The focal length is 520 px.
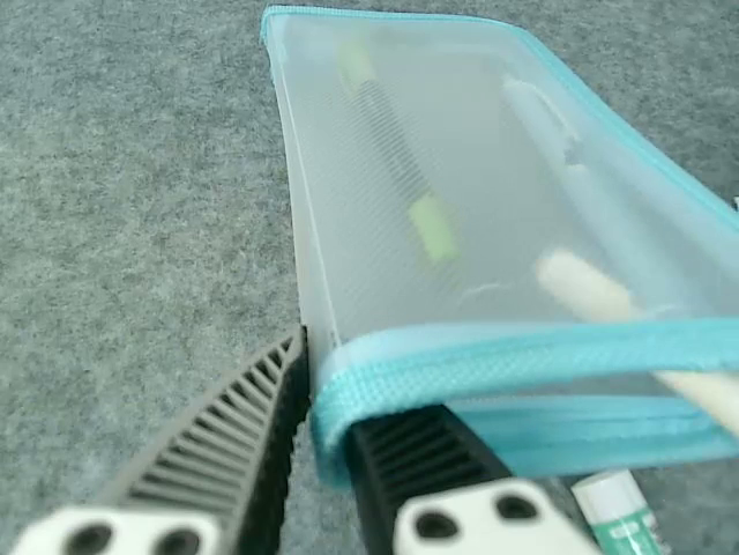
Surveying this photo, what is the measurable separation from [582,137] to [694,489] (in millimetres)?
139

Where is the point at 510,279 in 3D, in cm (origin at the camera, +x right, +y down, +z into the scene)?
(5.1, -0.1, 18.5)

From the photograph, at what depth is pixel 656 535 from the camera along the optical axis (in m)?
0.16

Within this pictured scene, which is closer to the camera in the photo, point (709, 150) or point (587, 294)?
point (587, 294)

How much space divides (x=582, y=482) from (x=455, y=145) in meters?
0.13

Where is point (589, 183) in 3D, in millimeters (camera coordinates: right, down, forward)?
(89, -39, 211)

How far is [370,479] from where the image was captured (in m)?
0.08

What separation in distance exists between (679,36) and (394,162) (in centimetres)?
15.6

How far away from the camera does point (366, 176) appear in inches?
7.74

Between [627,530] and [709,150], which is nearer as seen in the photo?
[627,530]

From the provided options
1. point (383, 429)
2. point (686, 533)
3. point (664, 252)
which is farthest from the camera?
point (664, 252)

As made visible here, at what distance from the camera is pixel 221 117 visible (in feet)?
0.75

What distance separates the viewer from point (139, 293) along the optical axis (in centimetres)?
19.5

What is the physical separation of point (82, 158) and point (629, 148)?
0.23m

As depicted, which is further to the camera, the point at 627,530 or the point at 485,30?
the point at 485,30

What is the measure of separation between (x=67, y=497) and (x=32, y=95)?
0.17 metres

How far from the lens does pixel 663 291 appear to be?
18.6 centimetres

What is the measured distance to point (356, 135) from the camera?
0.21 meters

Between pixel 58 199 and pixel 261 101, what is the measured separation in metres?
0.09

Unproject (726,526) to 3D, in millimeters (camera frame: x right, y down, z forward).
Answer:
(113, 77, 163)

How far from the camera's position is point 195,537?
67 mm

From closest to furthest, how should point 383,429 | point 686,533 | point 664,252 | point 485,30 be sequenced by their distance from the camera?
point 383,429, point 686,533, point 664,252, point 485,30

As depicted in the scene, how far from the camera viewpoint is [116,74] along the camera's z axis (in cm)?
23.7
